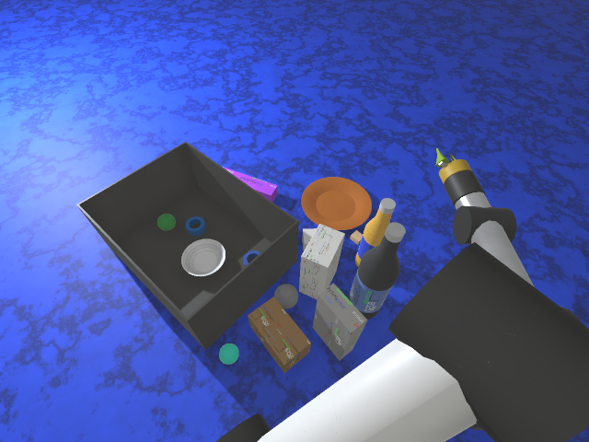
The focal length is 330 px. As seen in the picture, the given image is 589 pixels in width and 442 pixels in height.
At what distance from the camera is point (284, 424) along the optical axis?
0.31m

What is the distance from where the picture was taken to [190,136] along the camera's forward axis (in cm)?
115.1

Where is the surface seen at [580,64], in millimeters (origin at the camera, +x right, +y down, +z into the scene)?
(1322, -722, 1516)

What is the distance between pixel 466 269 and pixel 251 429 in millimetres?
266

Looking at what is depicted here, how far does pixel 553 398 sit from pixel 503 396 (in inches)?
0.98

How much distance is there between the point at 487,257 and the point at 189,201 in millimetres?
857

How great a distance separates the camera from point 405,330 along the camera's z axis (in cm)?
24.5

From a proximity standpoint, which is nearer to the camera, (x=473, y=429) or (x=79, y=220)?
(x=473, y=429)

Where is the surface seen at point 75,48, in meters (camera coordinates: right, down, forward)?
(-1.025, -0.806, 1.531)

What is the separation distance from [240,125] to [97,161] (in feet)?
1.60

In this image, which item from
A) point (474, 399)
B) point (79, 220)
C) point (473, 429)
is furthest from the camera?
point (79, 220)

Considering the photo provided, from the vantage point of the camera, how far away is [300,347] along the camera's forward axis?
650 mm

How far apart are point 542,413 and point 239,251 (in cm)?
73.0

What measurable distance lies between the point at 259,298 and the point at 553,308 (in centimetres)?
63.4

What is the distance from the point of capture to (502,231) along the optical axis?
0.66m

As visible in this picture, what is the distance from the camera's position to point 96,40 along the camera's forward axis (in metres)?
1.59

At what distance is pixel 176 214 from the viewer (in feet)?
3.07

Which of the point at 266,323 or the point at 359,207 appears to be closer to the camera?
the point at 266,323

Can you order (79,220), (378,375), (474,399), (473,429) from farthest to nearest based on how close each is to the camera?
(79,220), (473,429), (378,375), (474,399)

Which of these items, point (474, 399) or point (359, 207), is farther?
point (359, 207)

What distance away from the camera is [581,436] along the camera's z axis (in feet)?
2.05

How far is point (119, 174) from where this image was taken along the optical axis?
103.2cm

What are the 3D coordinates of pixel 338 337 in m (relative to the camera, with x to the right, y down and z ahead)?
(0.084, 0.225, 0.632)
